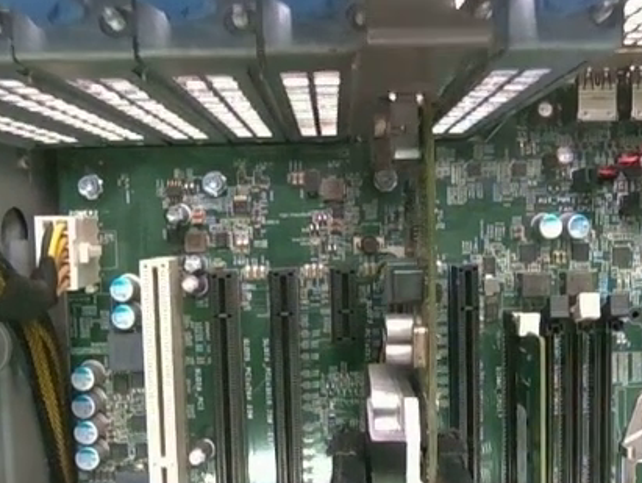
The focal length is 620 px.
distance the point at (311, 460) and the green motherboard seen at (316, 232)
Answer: 8.0 cm.
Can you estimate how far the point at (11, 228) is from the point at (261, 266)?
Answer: 8.0 cm.
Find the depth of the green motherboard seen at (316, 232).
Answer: 21.4 cm.
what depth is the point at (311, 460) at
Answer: 21.5 cm.
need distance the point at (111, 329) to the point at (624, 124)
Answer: 19.0 cm.
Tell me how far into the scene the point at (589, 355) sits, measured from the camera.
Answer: 20.9 cm.
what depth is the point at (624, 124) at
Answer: 20.8 cm.
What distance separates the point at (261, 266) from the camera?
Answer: 21.4 cm.
